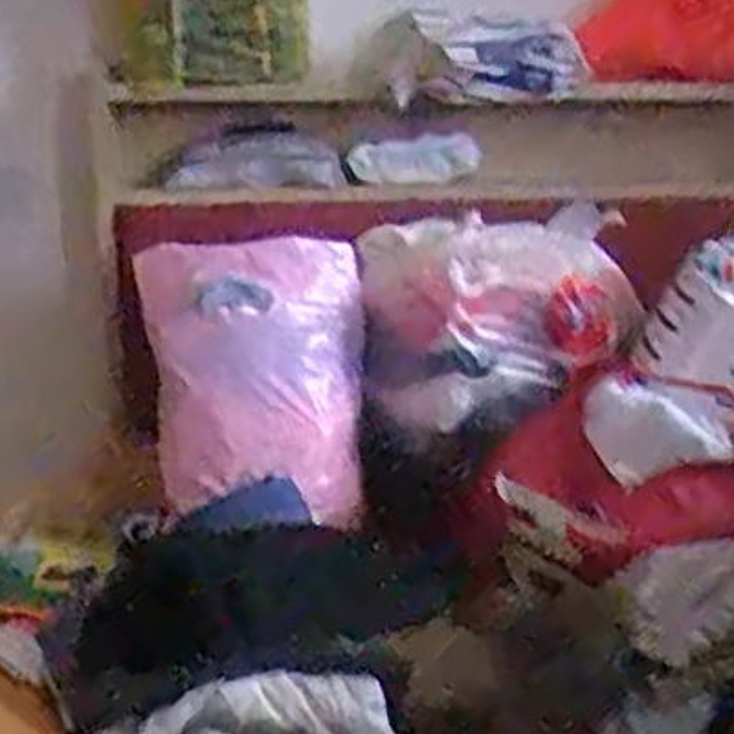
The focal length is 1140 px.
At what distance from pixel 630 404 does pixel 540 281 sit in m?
0.163

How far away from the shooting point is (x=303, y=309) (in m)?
1.111

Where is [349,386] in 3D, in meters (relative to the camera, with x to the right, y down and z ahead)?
(-0.017, 0.019, 1.099)

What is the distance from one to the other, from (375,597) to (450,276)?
0.319 m

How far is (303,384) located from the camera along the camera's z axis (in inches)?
42.99

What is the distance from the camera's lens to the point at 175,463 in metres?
1.123

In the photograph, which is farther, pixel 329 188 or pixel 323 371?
pixel 329 188

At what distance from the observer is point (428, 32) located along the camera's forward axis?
1710 millimetres

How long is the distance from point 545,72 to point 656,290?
0.686 meters

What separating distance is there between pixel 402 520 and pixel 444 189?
2.701 feet

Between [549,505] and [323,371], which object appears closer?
[549,505]

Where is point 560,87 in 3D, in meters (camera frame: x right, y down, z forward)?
(0.276, -0.398, 1.638)

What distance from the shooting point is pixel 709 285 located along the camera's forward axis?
102.1cm

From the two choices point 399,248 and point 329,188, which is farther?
point 329,188

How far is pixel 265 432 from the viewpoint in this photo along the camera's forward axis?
1.088 m

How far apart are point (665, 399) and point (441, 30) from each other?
901 millimetres

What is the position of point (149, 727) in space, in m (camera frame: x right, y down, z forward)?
(-0.121, 0.201, 0.633)

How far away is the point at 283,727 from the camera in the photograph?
0.639 m

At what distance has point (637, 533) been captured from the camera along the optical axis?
3.080 ft

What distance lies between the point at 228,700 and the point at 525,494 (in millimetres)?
422

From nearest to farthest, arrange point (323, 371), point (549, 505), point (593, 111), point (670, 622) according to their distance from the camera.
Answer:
point (670, 622), point (549, 505), point (323, 371), point (593, 111)

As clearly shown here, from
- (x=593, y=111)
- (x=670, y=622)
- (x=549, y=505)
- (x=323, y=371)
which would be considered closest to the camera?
(x=670, y=622)

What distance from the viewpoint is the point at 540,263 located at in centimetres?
112.0
